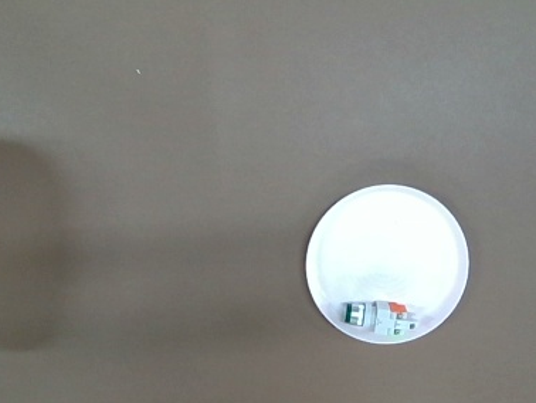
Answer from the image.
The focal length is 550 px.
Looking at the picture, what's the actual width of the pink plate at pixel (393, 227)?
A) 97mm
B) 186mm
B
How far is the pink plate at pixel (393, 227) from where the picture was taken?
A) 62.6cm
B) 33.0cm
A
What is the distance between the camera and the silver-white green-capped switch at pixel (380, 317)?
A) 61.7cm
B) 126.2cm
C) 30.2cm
A
